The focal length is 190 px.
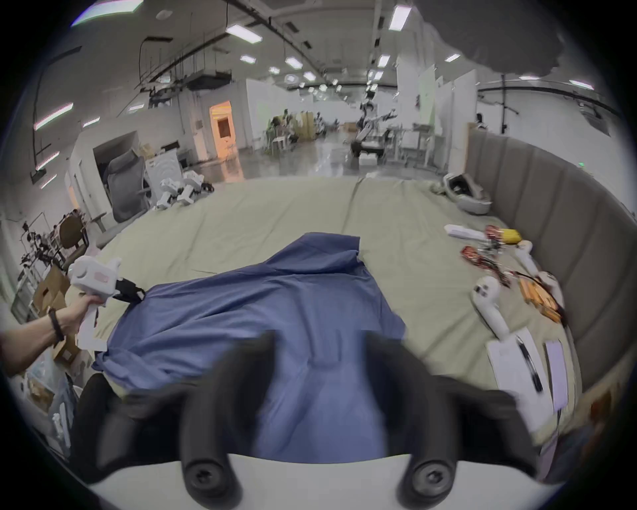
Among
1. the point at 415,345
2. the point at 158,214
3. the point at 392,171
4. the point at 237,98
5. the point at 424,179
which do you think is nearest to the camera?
the point at 415,345

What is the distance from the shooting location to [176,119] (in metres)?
4.51

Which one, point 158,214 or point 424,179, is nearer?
point 158,214

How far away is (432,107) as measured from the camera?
2.32 m

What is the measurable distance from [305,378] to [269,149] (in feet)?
21.15

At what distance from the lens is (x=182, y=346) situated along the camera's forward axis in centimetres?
26.6

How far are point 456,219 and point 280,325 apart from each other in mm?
675

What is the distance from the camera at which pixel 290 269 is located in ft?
1.33

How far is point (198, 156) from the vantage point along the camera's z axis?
5.61 m

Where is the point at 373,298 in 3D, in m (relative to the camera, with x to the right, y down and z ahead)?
(0.105, 0.083, 0.343)

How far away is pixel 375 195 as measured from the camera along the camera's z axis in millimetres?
746

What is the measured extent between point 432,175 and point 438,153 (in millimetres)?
718

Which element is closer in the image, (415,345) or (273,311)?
(415,345)

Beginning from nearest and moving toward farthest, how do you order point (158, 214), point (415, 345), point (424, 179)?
1. point (415, 345)
2. point (158, 214)
3. point (424, 179)

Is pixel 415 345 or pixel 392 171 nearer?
pixel 415 345

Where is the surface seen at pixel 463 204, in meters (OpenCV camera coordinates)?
(0.572, -0.202, 0.581)

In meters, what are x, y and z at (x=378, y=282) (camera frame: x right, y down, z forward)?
(0.125, 0.056, 0.378)

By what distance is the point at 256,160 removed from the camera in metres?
4.57

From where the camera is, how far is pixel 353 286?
0.37 m

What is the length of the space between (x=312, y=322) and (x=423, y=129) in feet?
12.88

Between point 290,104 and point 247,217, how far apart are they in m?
7.07

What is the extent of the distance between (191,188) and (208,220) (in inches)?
16.74

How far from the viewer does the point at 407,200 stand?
0.70 m
